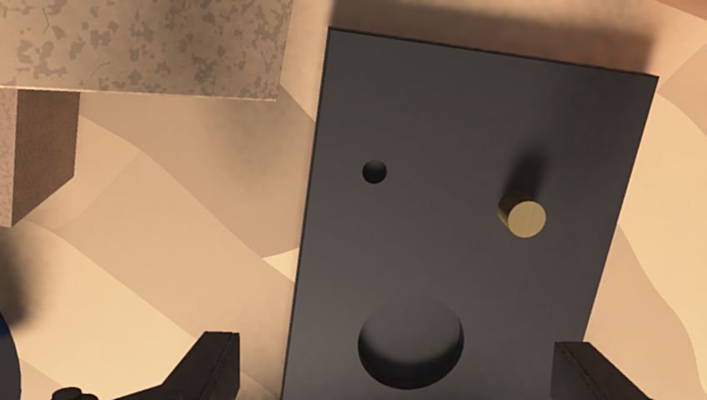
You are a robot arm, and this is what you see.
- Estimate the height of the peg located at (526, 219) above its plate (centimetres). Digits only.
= 0.9
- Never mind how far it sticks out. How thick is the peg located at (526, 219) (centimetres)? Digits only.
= 0.9
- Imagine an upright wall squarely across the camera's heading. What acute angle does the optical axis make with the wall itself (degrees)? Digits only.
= 19
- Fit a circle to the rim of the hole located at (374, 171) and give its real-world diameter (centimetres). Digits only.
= 0.6
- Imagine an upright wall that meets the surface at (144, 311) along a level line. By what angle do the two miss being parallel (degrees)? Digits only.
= 90
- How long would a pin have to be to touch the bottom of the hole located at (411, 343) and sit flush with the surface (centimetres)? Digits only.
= 0.6
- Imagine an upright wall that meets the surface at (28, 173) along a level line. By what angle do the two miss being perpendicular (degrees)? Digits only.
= 90
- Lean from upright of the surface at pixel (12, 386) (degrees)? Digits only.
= 0
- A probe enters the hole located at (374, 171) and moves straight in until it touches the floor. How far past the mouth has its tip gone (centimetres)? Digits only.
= 0.3
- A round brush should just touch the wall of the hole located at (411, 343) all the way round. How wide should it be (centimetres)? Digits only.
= 2.9
